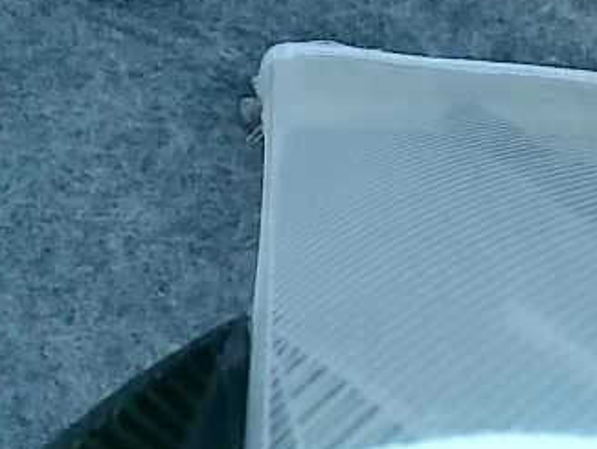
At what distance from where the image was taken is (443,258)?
0.773 feet

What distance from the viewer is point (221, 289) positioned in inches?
11.03

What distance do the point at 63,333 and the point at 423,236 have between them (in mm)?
130

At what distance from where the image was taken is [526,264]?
0.787ft

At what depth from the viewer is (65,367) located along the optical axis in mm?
283

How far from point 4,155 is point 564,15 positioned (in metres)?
0.197

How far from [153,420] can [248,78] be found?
189 mm

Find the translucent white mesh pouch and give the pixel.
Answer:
(495, 276)

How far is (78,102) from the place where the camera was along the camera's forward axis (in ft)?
0.939

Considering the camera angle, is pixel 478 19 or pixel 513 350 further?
pixel 478 19

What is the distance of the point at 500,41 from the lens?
28.2cm

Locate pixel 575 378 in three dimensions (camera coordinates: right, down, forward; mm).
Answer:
(76, 42, 228)

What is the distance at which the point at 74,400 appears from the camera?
0.281 metres

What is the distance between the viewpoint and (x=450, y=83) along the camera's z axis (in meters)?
0.273

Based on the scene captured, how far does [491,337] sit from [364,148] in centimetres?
6.8

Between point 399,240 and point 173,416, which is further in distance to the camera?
point 399,240

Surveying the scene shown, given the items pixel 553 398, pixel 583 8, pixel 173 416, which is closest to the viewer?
pixel 173 416

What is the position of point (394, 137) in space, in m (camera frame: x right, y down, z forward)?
(0.029, -0.027, 0.256)
